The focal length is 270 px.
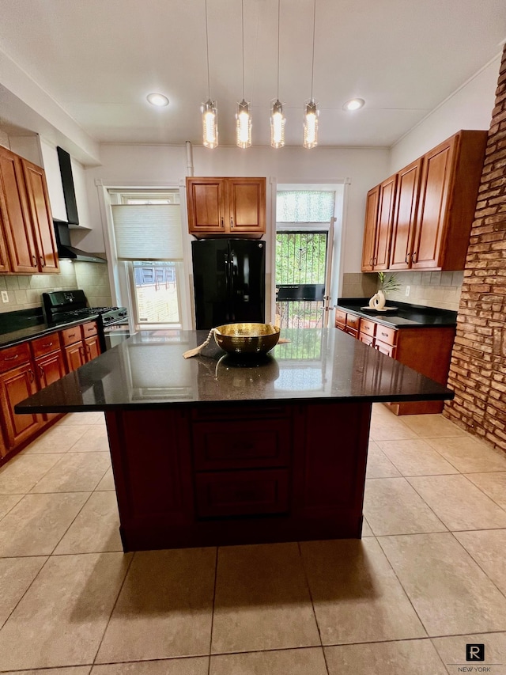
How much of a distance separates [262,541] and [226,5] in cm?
321

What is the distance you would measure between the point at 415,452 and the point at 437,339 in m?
1.10

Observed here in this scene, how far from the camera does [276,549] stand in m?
1.41

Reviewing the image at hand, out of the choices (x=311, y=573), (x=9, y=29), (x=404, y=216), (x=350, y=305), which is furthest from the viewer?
(x=350, y=305)

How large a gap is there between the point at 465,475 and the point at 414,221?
2.29m

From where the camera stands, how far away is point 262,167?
3619 mm

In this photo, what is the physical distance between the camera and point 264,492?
1.35 meters

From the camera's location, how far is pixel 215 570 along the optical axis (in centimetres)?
131

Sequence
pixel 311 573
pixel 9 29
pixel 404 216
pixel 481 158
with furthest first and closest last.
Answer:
pixel 404 216
pixel 481 158
pixel 9 29
pixel 311 573

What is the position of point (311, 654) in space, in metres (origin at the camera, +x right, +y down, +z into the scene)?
(0.22, 1.18, 1.01)

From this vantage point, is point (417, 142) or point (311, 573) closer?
point (311, 573)

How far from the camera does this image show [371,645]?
103cm

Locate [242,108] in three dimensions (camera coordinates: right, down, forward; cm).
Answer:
(-6, -131, 155)

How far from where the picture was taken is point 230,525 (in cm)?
140

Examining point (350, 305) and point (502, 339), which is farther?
point (350, 305)

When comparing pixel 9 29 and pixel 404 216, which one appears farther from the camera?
pixel 404 216

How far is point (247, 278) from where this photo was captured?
343 centimetres

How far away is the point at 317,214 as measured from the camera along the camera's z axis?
13.0ft

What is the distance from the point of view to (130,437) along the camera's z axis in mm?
1237

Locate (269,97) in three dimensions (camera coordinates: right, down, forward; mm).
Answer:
(157, -2317, 2617)

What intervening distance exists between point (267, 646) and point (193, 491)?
62 centimetres

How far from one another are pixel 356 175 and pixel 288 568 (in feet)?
14.0

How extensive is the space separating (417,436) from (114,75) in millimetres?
4057
